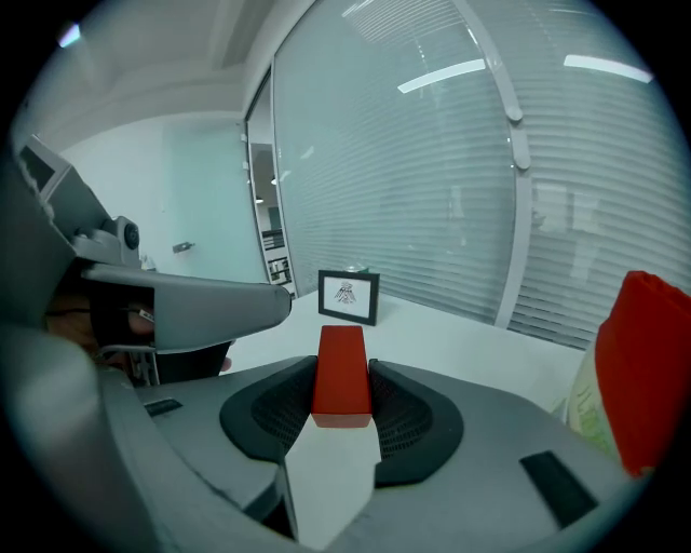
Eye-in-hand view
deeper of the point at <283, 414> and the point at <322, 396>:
The point at <322, 396>
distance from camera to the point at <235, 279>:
153.9 cm
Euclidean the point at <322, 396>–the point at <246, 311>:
6.7 cm
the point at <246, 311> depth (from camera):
6.8 cm
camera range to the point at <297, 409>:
7.6 cm
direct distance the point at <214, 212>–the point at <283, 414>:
188.7 cm
